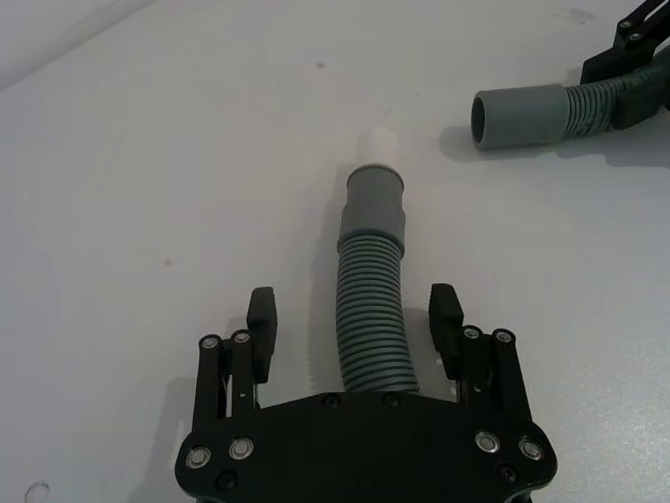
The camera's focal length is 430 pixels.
Kindly provide the distance between the spot at (602,79) and the smooth grey cuff at (374,200). Measure in inches.

About 5.9 inches

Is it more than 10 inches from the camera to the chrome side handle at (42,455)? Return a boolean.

I don't see a chrome side handle.

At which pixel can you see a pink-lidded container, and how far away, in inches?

I can't spot any pink-lidded container.

